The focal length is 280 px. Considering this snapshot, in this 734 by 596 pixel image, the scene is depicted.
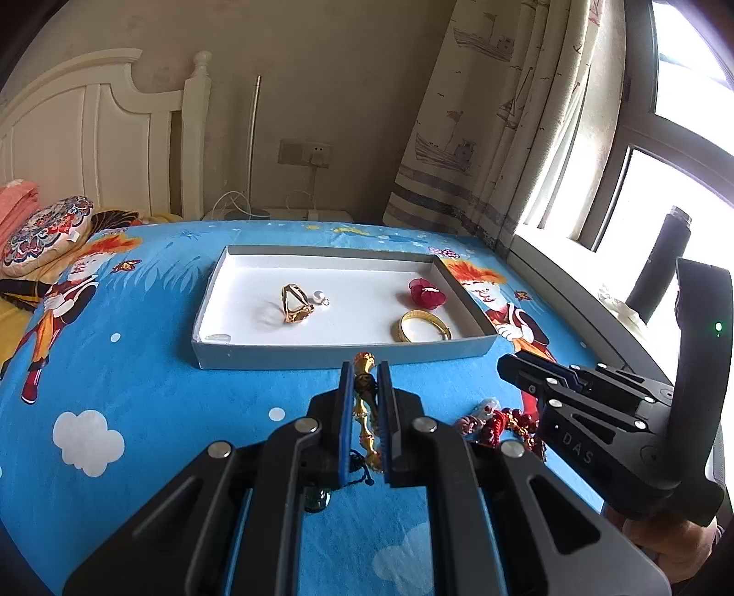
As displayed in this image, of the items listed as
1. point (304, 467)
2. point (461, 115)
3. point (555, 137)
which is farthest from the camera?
point (461, 115)

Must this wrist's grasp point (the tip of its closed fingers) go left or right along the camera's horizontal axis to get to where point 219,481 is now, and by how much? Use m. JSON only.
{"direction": "left", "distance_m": 0.033}

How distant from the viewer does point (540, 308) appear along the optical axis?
16.21 inches

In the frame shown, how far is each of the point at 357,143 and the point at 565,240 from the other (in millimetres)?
735

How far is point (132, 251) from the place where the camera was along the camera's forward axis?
307 mm

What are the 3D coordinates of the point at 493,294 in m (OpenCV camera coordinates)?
(0.199, -0.012, 0.412)

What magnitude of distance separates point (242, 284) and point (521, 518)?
12.88 inches

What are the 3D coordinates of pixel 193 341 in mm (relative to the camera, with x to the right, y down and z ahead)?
(-133, 30, 188)

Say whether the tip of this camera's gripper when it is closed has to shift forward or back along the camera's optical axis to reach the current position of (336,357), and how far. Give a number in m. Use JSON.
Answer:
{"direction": "forward", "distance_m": 0.100}

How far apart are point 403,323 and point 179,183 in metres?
0.893

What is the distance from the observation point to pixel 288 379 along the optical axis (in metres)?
0.224

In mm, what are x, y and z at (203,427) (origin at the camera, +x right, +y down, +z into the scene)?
(-119, 93, 168)

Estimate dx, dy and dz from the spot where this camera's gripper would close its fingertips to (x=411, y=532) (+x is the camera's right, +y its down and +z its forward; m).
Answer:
(0.030, 0.117, 0.008)

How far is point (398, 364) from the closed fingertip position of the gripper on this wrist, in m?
0.136

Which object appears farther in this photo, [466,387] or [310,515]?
[466,387]

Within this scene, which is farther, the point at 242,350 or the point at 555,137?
the point at 555,137

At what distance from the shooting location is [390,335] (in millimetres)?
289

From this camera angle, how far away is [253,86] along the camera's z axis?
0.598m

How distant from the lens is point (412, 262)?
0.397 m

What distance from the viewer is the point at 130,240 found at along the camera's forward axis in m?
0.327

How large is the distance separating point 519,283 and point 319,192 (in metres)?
0.736

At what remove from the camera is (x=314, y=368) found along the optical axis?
235 mm

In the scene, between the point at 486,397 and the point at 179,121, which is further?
the point at 179,121

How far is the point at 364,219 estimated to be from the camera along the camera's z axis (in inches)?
41.03

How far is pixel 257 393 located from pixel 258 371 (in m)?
0.022

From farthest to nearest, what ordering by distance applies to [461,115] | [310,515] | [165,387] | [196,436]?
1. [461,115]
2. [165,387]
3. [196,436]
4. [310,515]

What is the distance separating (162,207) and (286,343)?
87.8 cm
